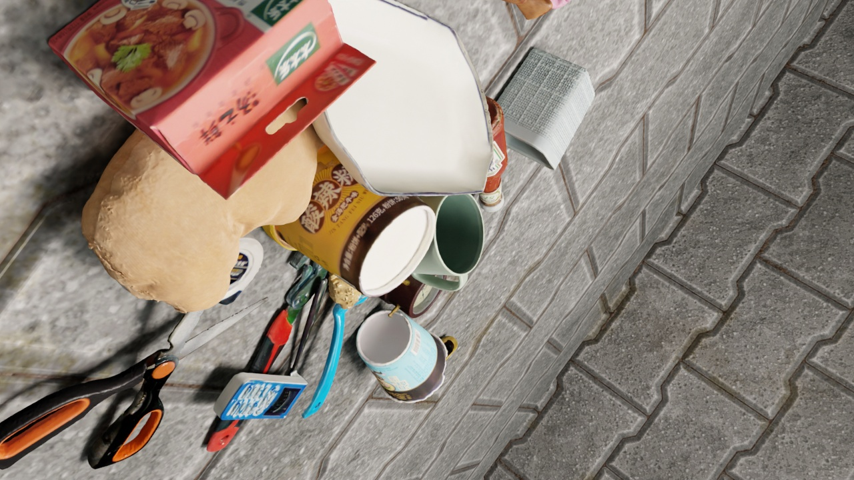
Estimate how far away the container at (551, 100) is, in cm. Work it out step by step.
Opposite edges: (566, 60), (515, 151)
Actual size ≈ 12.9 cm
Size in the image = sqrt((566 - 515)^2 + (151 - 60)^2) = 104 px
Focal length ≈ 610 px
Distance = focal length * actual size / size in the image = 610 * 12.9 / 104 = 75.7 cm
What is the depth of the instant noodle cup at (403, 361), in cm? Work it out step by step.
Opposite edges: (359, 327), (441, 384)
Actual size ≈ 13.6 cm
Size in the image = sqrt((441 - 359)^2 + (384 - 327)^2) = 100 px
Distance = focal length * actual size / size in the image = 610 * 13.6 / 100 = 83.0 cm
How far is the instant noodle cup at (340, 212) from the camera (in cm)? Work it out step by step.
Opposite edges: (312, 186), (425, 255)
Actual size ≈ 11.6 cm
Size in the image = sqrt((425 - 312)^2 + (255 - 186)^2) = 132 px
Distance = focal length * actual size / size in the image = 610 * 11.6 / 132 = 53.6 cm
